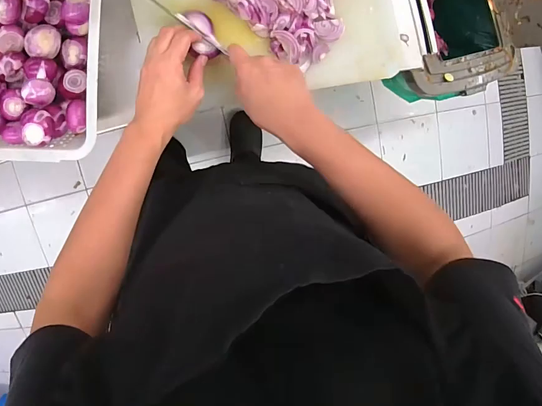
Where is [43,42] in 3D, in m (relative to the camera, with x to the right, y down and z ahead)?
(-0.308, -0.232, 0.433)

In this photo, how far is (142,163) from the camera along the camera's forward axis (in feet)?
1.398

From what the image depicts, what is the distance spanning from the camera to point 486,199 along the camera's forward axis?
177.8cm

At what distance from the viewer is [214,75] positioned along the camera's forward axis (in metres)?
0.529

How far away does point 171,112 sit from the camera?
1.448 ft

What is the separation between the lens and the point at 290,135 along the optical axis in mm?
436

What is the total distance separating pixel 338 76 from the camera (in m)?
0.559

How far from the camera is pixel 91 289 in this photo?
1.148ft

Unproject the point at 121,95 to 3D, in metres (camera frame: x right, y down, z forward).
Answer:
(-0.226, -0.168, 0.541)

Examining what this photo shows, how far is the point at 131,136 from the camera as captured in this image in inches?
16.77

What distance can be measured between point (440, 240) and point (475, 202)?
1.683 metres

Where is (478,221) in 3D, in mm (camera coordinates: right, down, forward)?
(1086, 96, 1765)

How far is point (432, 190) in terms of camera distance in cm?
170.6
